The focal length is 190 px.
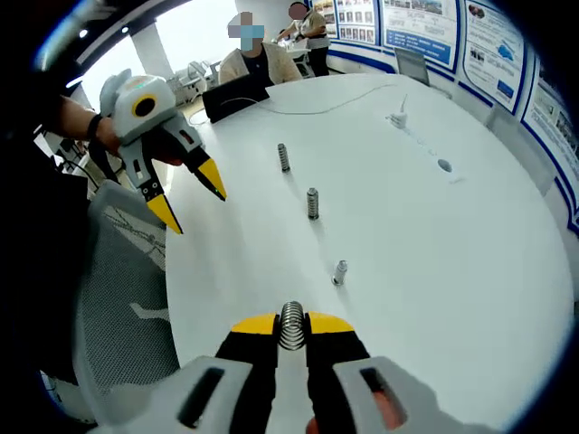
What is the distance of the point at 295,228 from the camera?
11.02 inches

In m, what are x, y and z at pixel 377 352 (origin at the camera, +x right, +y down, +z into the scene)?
(0.102, 0.155, 0.174)

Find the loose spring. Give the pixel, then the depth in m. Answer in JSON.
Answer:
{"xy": [289, 330], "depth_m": 0.098}

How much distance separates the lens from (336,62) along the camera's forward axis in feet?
8.49

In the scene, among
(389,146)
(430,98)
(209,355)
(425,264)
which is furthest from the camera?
(430,98)

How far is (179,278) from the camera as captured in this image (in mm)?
259

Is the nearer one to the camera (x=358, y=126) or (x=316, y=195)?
(x=316, y=195)

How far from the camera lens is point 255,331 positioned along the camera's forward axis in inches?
3.22

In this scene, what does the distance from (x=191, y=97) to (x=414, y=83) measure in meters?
4.29

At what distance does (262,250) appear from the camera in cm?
26.7

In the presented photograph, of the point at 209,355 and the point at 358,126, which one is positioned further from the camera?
the point at 358,126

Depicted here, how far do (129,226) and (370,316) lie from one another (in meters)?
0.43

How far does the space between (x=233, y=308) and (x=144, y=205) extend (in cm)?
27.8

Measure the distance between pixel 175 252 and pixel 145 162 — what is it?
0.596ft

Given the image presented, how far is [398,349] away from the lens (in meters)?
0.17

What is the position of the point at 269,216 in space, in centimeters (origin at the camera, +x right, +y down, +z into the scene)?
(-3.8, -1.1, 29.7)

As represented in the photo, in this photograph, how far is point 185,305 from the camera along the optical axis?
0.23 metres

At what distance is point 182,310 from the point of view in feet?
0.75
